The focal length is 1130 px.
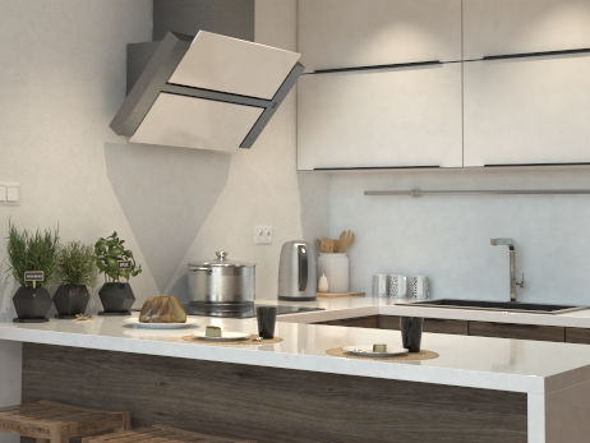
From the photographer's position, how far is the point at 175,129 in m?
4.53

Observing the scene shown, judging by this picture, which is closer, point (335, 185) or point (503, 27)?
point (503, 27)

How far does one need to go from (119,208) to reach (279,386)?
4.40 feet

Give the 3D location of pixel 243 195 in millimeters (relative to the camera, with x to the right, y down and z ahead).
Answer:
(-236, -116, 5149)

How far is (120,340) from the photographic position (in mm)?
3407

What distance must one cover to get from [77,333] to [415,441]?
109cm

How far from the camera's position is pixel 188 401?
3548 mm

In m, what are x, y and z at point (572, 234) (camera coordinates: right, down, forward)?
(1.22, 0.05, 5.15)

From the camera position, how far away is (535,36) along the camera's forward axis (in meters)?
4.90

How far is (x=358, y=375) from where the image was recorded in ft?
10.6

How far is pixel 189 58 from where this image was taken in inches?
167

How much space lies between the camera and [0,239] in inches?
153

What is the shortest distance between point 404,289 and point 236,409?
2.13 meters

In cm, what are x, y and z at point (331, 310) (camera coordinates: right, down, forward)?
(14, 36, 463)

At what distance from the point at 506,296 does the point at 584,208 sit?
1.77ft

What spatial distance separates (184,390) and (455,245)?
2.22 metres

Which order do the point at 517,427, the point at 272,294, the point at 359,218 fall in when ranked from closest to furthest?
1. the point at 517,427
2. the point at 272,294
3. the point at 359,218

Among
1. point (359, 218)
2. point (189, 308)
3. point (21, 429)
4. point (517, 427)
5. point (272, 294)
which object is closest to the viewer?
point (517, 427)

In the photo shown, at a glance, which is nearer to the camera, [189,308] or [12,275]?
[12,275]

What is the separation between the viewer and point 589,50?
15.6 ft

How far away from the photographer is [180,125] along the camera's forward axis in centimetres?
453

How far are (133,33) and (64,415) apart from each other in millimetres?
1650

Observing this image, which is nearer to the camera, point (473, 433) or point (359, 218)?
point (473, 433)
